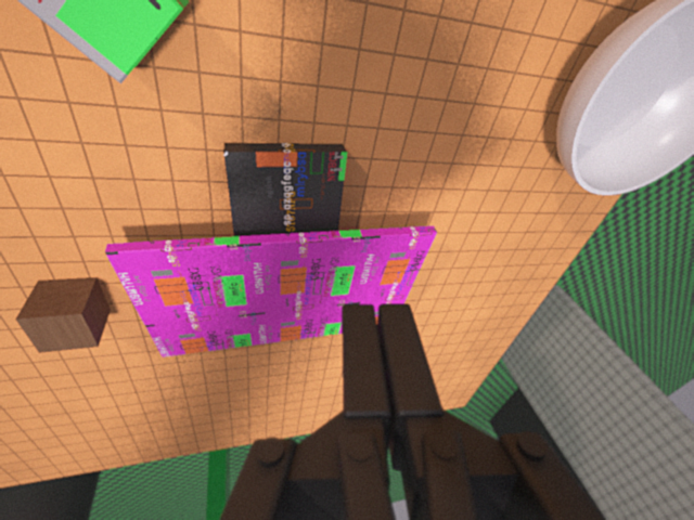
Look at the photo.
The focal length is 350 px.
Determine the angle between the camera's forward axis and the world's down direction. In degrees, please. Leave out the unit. 43
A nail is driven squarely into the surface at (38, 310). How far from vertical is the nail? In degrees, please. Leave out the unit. 90
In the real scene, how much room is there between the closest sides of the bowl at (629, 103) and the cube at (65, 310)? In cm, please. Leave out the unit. 23.9
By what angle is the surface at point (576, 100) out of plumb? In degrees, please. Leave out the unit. 11
